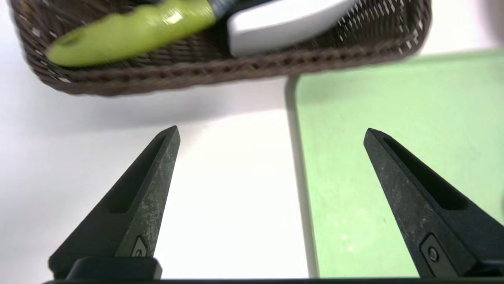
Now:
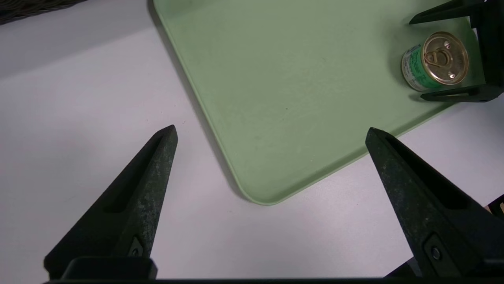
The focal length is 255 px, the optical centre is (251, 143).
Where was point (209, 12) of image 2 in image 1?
[339, 105]
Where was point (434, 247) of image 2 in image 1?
on the gripper
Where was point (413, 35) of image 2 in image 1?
out of view
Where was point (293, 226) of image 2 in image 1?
out of view
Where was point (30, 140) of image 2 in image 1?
hidden
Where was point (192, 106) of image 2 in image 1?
[298, 191]
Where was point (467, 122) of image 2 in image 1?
out of view
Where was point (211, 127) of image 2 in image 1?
[311, 219]
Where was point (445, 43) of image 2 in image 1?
out of view
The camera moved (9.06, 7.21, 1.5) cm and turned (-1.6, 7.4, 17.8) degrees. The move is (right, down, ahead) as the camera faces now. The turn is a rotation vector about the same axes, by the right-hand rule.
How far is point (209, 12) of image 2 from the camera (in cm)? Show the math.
Match in image 1: (339, 105)
Lens distortion: small
Without the rotation = (339, 105) rotated by (1.6, -7.4, -17.8) degrees = (288, 80)
Disparity in x = 288 - 209 = 79 px
Pixels from centre = 288 - 251 = 37 px
Depth = (focal length · move right - pixels from centre · move ahead) / disparity = (255 · 9.06 - 37 · 1.5) / 79 = (2310.3 - 55.5) / 79 = 2254.8 / 79 = 28.5 cm
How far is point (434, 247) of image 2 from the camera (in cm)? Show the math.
Match in image 1: it moves with the camera, so can't triangulate
Estimated depth ≈ 7.8 cm
